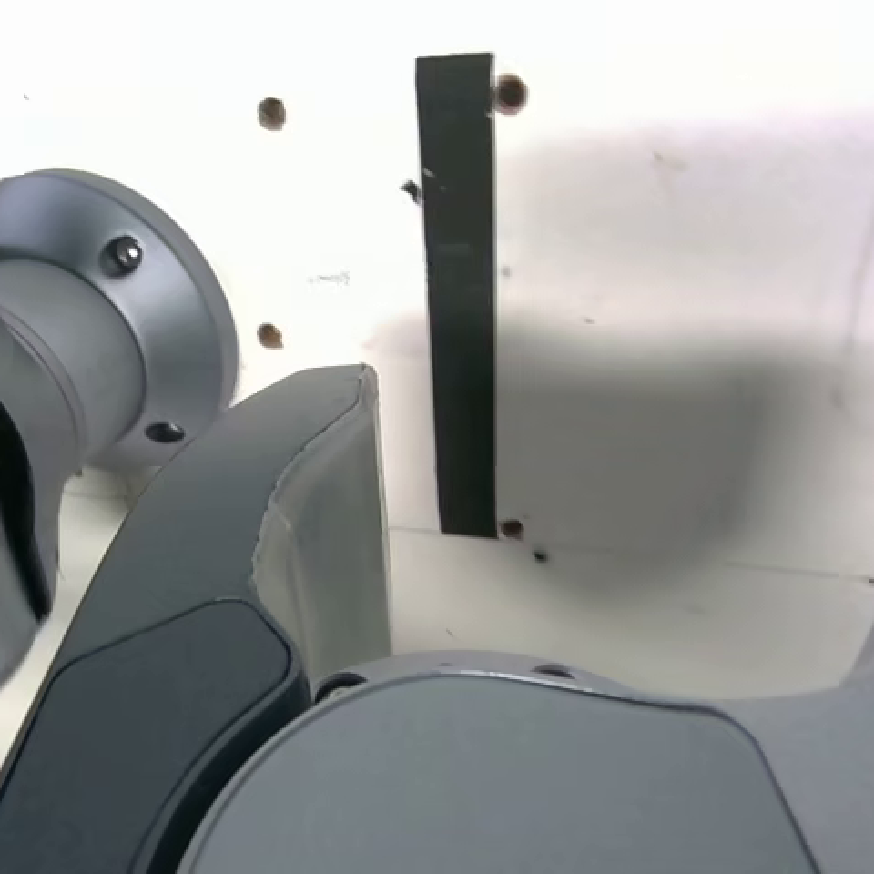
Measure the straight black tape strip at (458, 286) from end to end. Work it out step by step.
Physical size ≈ 14.9 cm
Edge pixels: (453, 55), (465, 534)
Apparent size = √((465 - 453)² + (534 - 55)²) = 479 px
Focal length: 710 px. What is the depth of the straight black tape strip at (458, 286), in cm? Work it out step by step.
Depth = focal length × physical size / apparent size = 710 × 14.9 / 479 = 22.1 cm
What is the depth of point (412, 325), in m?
0.216
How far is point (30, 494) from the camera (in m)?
0.180
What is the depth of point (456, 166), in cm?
18.9
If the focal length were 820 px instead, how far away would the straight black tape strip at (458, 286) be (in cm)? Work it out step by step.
Depth = focal length × physical size / apparent size = 820 × 14.9 / 479 = 25.5 cm
